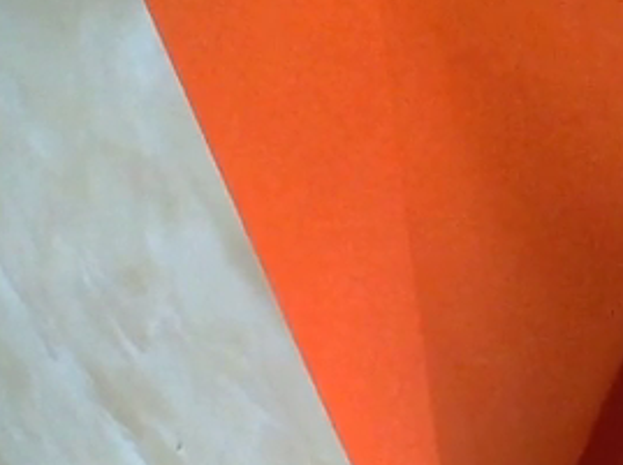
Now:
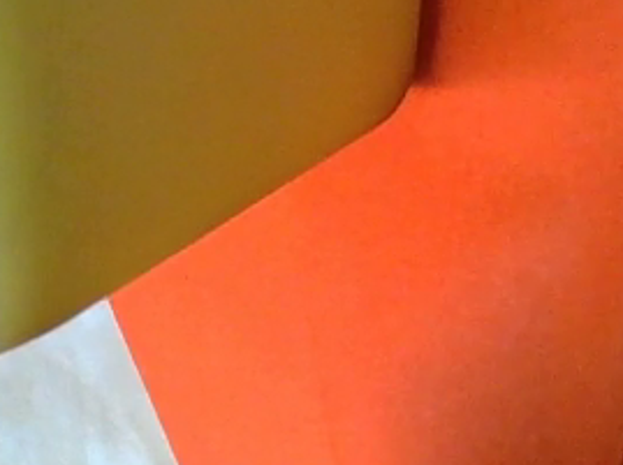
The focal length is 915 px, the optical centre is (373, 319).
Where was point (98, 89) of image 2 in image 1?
out of view
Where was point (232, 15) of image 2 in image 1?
out of view
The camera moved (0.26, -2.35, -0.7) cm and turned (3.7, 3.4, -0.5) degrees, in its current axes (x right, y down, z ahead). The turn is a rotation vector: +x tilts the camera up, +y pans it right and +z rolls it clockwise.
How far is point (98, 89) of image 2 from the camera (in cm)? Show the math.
In image 1: out of view, so can't triangulate
Depth by eye ~ 5.0 cm
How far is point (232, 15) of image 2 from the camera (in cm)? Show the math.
In image 1: out of view, so can't triangulate
Depth by eye ~ 5.5 cm
